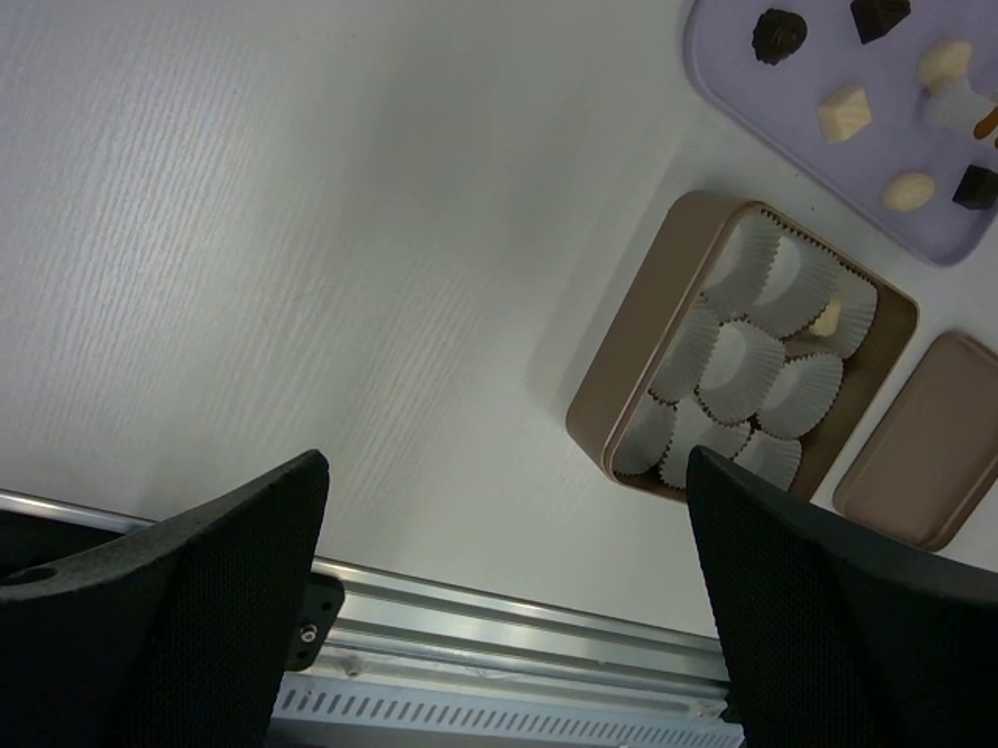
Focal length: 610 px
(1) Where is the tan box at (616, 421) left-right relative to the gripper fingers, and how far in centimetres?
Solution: Estimate: 6.6cm to the right.
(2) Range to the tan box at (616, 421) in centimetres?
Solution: Close to 36.2cm.
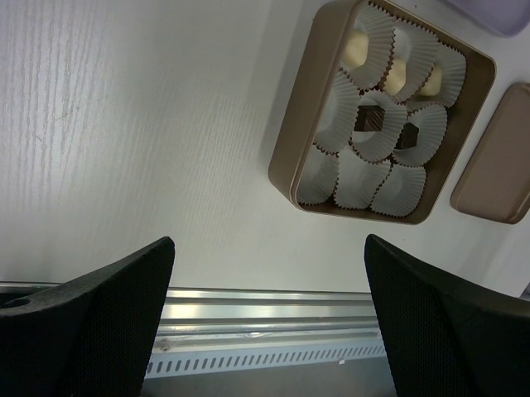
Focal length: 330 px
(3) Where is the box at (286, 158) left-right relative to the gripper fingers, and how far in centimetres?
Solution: Estimate: 1.7cm to the right.
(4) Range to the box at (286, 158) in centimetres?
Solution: Close to 30.2cm.
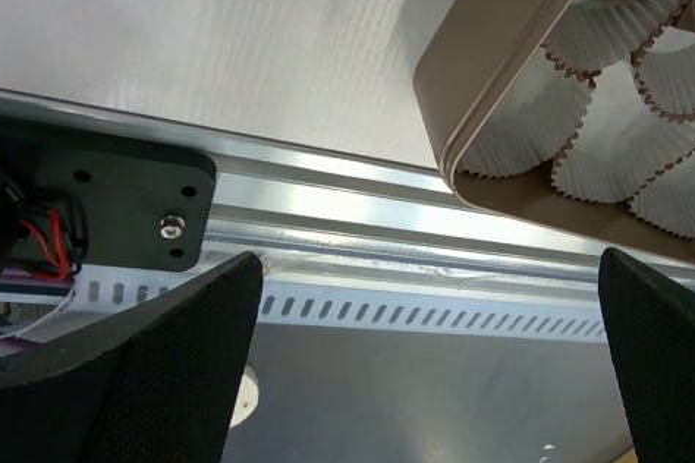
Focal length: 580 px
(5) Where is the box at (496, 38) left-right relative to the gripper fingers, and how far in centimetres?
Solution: Estimate: 2.3cm to the right.
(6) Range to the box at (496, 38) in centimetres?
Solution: Close to 18.8cm.
